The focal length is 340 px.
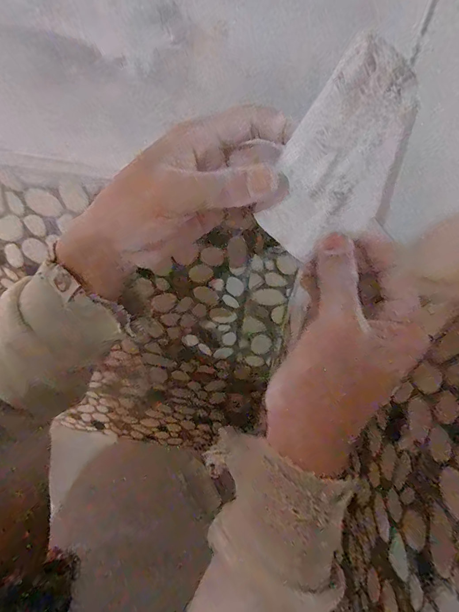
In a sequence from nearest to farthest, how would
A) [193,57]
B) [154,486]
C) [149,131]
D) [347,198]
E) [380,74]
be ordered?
[380,74]
[347,198]
[193,57]
[149,131]
[154,486]

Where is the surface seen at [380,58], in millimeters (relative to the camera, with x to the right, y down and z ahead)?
(62, -102, 140)

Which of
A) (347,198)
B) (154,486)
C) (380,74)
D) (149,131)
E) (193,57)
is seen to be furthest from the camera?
(154,486)

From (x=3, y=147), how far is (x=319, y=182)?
300mm

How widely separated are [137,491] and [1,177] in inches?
12.98

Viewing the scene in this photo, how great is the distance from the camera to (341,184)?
0.556ft

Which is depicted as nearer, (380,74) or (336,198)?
(380,74)

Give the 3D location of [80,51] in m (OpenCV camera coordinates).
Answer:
(-0.112, -0.192, 0.255)

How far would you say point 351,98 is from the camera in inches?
5.94

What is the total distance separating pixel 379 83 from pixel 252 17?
0.499 feet

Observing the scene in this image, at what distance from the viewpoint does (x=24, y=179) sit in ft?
1.06

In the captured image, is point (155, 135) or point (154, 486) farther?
point (154, 486)

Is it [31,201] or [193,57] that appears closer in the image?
[193,57]

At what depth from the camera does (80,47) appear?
0.830ft

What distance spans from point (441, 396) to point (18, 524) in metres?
0.35

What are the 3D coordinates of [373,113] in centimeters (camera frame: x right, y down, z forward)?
(6.4, -8.6, 15.1)

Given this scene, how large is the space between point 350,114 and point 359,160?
0.067ft

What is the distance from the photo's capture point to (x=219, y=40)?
0.821 feet

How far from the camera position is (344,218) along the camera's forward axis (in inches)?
6.96

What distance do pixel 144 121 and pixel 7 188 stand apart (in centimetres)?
15.6

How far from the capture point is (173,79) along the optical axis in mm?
272

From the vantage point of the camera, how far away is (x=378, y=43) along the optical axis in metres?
0.14

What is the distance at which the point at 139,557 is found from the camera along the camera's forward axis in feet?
0.96
